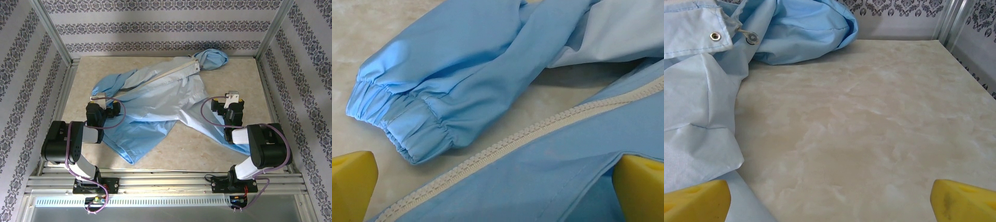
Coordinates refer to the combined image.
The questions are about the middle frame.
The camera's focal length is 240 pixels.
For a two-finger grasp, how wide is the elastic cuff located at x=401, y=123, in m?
Probably around 0.034 m.
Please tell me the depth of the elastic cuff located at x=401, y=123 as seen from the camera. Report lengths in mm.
151 mm.
